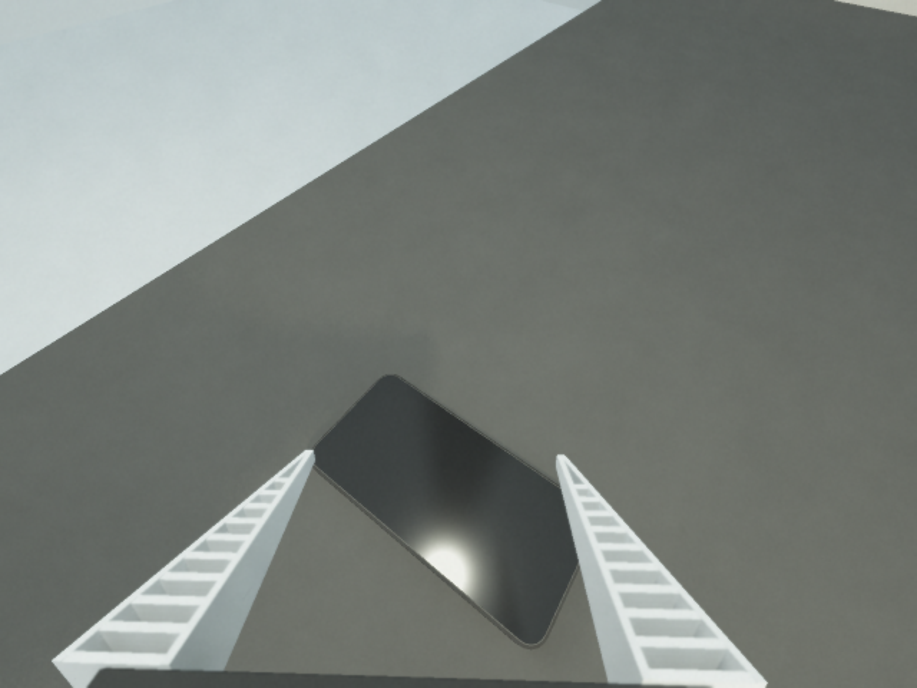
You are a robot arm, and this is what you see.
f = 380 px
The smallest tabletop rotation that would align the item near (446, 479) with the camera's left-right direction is 36°.
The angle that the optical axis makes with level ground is 56°.
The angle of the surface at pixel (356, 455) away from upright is 90°.
